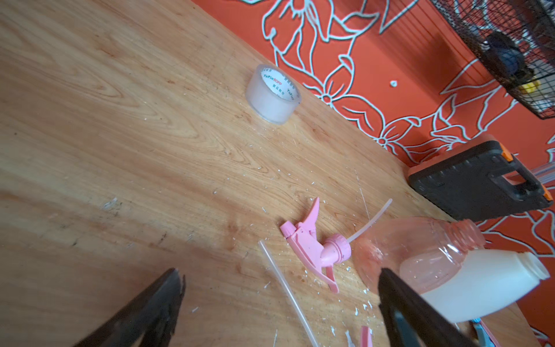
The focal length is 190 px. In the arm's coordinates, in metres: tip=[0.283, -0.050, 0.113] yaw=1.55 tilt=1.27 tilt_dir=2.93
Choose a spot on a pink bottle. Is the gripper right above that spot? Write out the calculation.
Pink bottle: at (423, 247)
Where the gripper would land: (217, 309)
Gap right in the image ≈ 0.190 m
Gap up in the image ≈ 0.057 m
Image right, in the arm's axes = (cos(yaw), sin(yaw)) = (cos(1.55), sin(1.55)) = (0.021, 1.000)
Image up, in the arm's axes = (-sin(yaw), cos(yaw)) = (-1.000, 0.021)
Move = gap right * image right + gap up * image up = 0.190 * (0.021, 1.000) + 0.057 * (-1.000, 0.021) = (-0.053, 0.191) m
Target = tip + move = (0.283, -0.050) + (-0.053, 0.191) = (0.230, 0.141) m
Distance to move = sqrt((-0.053)^2 + 0.191^2) = 0.198 m
Lined up (within 0.02 m)? 0.198 >= 0.02, so no
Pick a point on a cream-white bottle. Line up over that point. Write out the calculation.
Cream-white bottle: at (496, 277)
Where the gripper would land: (217, 309)
Gap right in the image ≈ 0.286 m
Gap up in the image ≈ 0.037 m
Image right, in the arm's axes = (cos(yaw), sin(yaw)) = (cos(1.55), sin(1.55)) = (0.021, 1.000)
Image up, in the arm's axes = (-sin(yaw), cos(yaw)) = (-1.000, 0.021)
Move = gap right * image right + gap up * image up = 0.286 * (0.021, 1.000) + 0.037 * (-1.000, 0.021) = (-0.031, 0.287) m
Target = tip + move = (0.283, -0.050) + (-0.031, 0.287) = (0.252, 0.237) m
Distance to move = sqrt((-0.031)^2 + 0.287^2) = 0.289 m
Lined up already (within 0.02 m)? 0.289 >= 0.02, so no
